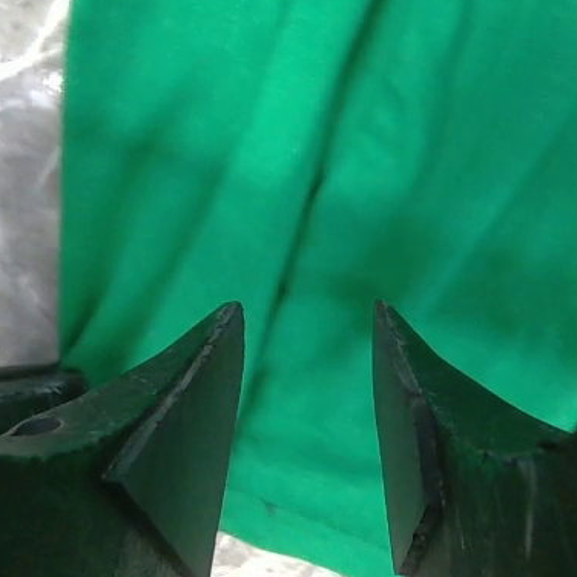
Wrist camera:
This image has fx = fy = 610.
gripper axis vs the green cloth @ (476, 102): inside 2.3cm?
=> no
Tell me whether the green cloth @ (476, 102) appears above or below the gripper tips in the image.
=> above
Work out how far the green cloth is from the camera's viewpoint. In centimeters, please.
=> 16.7
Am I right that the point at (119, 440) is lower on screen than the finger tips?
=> yes
